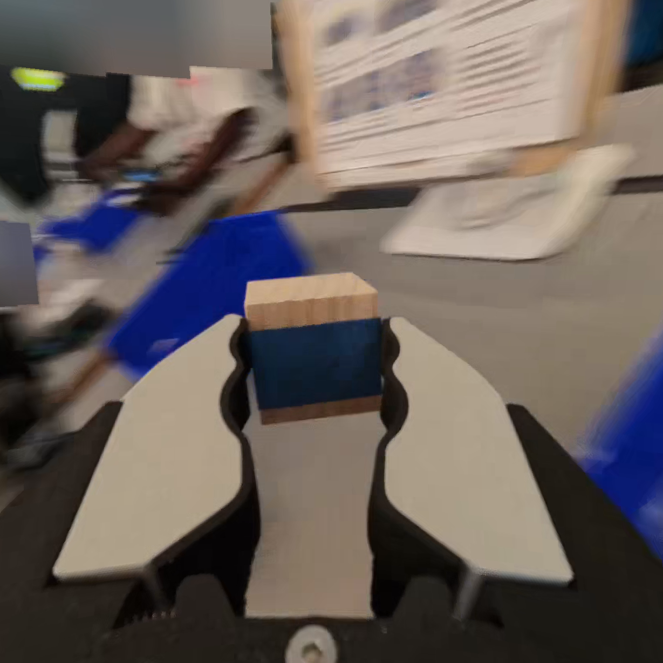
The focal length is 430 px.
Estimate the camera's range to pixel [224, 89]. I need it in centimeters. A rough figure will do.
137
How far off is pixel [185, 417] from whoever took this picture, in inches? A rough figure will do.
3
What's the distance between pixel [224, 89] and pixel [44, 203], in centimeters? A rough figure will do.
295
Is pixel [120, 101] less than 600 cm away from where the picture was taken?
Yep.
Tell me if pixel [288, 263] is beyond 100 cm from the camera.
Nope.
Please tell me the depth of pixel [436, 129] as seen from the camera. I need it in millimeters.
389
